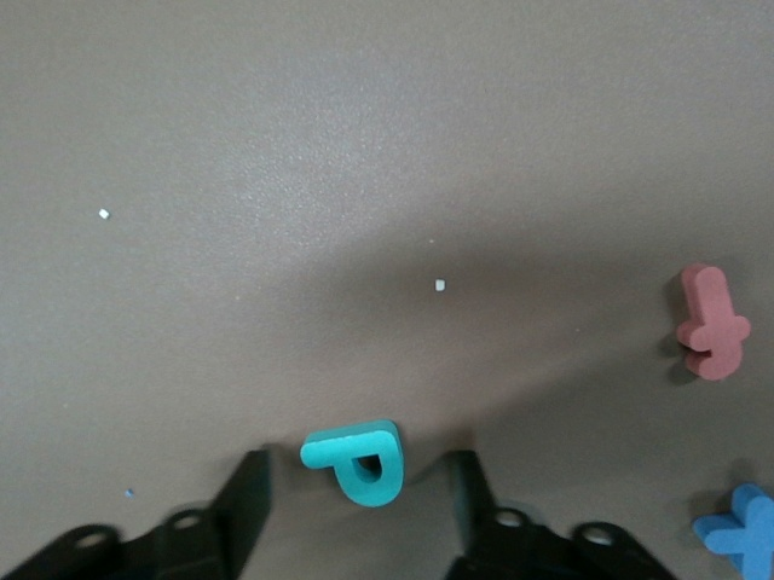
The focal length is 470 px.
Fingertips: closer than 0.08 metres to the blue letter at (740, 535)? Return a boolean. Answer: False
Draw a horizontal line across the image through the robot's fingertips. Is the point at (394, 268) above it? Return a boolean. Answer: True
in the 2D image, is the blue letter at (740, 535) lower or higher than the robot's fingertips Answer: Lower
